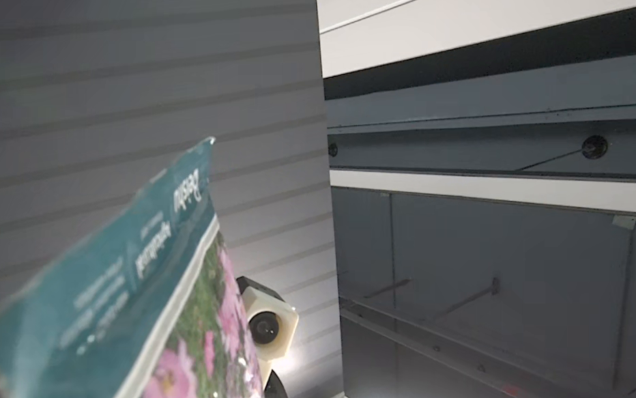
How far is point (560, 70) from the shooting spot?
233.0 centimetres

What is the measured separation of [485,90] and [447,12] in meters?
0.628

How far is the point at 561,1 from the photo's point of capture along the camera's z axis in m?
1.805

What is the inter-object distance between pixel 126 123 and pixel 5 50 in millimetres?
172

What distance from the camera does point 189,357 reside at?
82mm

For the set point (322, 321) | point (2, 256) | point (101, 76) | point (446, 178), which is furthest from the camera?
point (446, 178)

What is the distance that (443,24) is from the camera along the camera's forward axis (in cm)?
208.2

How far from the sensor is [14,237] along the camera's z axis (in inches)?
21.92

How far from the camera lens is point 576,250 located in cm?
255.2

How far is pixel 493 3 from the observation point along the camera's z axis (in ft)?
6.370

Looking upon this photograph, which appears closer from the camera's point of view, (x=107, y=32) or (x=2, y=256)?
(x=2, y=256)

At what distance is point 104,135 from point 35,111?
94 millimetres

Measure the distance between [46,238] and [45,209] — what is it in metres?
0.038

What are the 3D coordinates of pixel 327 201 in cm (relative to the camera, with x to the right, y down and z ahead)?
(1.1, 0.8, 88.7)

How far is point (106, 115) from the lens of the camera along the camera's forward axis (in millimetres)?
627

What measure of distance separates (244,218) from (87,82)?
31.5 centimetres

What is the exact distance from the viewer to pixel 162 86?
0.676 meters

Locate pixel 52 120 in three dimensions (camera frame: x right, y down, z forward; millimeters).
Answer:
(-358, -102, 583)

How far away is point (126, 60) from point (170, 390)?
2.157 ft

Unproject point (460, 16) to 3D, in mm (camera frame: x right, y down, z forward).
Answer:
(505, -627, 2034)

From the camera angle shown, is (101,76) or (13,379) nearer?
(13,379)

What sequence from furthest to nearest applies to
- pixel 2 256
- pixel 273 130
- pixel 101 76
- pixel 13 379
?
pixel 273 130, pixel 101 76, pixel 2 256, pixel 13 379

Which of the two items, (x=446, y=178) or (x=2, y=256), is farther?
(x=446, y=178)
